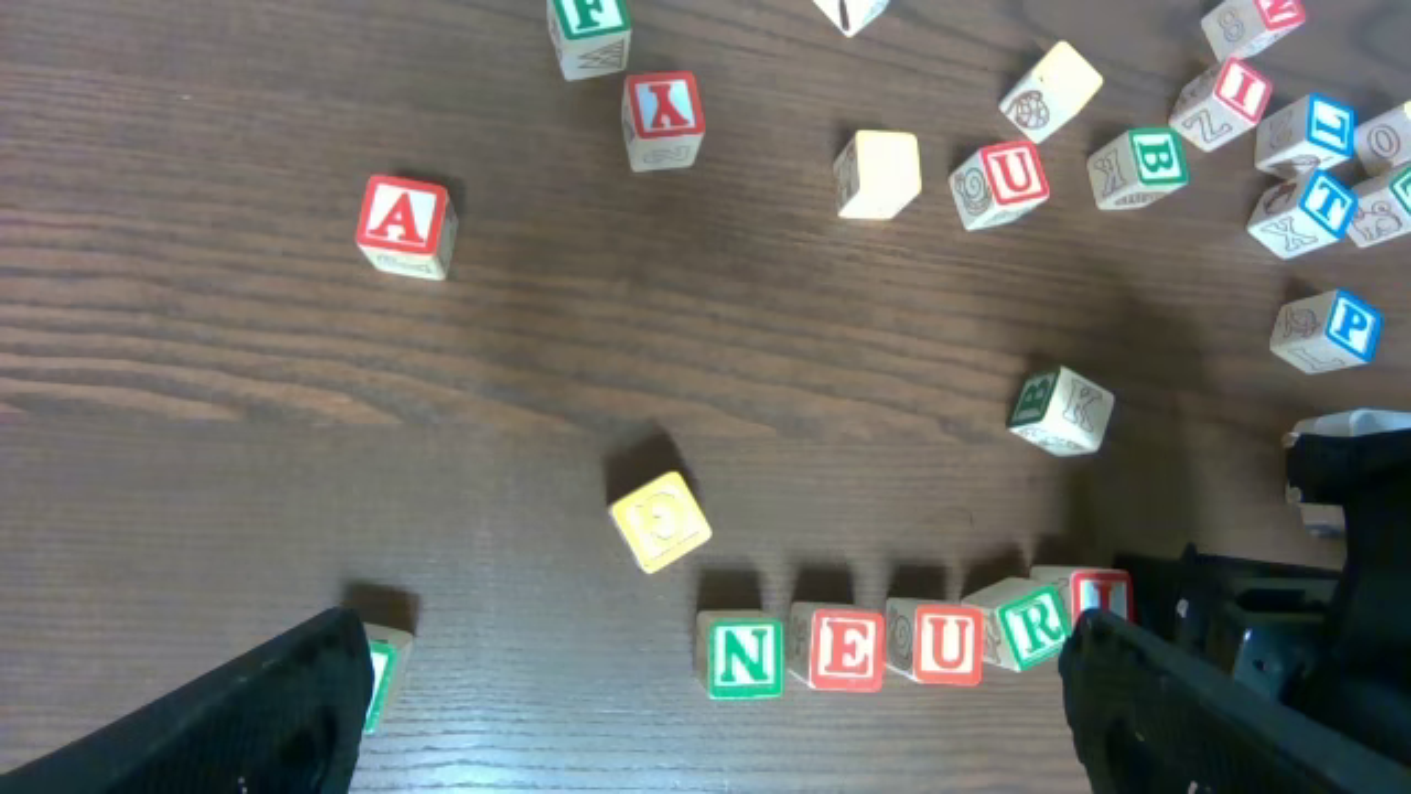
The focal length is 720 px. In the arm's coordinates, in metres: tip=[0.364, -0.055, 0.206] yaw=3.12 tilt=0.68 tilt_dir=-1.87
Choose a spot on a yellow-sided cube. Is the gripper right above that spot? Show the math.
Yellow-sided cube: pixel (658, 517)
Going straight down, the gripper lands at: (599, 574)
Gap right in the image ≈ 0.020 m
Gap up in the image ≈ 0.022 m
Image right, in the arm's axes = (cos(yaw), sin(yaw)) = (cos(3.12), sin(3.12)) = (-1.000, 0.022)
Image up, in the arm's axes = (-sin(yaw), cos(yaw)) = (-0.022, -1.000)
Move = gap right * image right + gap up * image up = 0.020 * (-1.000, 0.022) + 0.022 * (-0.022, -1.000) = (-0.020, -0.022) m
New position = tip + move = (0.364, -0.055) + (-0.020, -0.022) = (0.344, -0.077) m
Length of the move = sqrt((-0.020)^2 + (-0.022)^2) = 0.030 m
Lined up (within 0.02 m)? 0.030 >= 0.02, so no
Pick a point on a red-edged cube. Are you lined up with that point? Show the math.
Red-edged cube: pixel (834, 631)
Going straight down, the gripper lands at: (599, 574)
Gap right in the image ≈ 0.090 m
Gap up in the image ≈ -0.022 m
Image right, in the arm's axes = (cos(yaw), sin(yaw)) = (cos(3.12), sin(3.12)) = (-1.000, 0.022)
Image up, in the arm's axes = (-sin(yaw), cos(yaw)) = (-0.022, -1.000)
Move = gap right * image right + gap up * image up = 0.090 * (-1.000, 0.022) + (-0.022) * (-0.022, -1.000) = (-0.090, 0.024) m
New position = tip + move = (0.364, -0.055) + (-0.090, 0.024) = (0.274, -0.031) m
Length of the move = sqrt((-0.090)^2 + 0.024^2) = 0.093 m
Lined up (within 0.02 m)? 0.093 >= 0.02, so no
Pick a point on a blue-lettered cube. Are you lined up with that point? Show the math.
Blue-lettered cube: pixel (1326, 338)
Going straight down, the gripper lands at: (599, 574)
Gap right in the image ≈ 0.355 m
Gap up in the image ≈ 0.115 m
Image right, in the arm's axes = (cos(yaw), sin(yaw)) = (cos(3.12), sin(3.12)) = (-1.000, 0.022)
Image up, in the arm's axes = (-sin(yaw), cos(yaw)) = (-0.022, -1.000)
Move = gap right * image right + gap up * image up = 0.355 * (-1.000, 0.022) + 0.115 * (-0.022, -1.000) = (-0.358, -0.107) m
New position = tip + move = (0.364, -0.055) + (-0.358, -0.107) = (0.006, -0.162) m
Length of the move = sqrt((-0.358)^2 + (-0.107)^2) = 0.374 m
Lined up (within 0.02 m)? 0.374 >= 0.02, so no
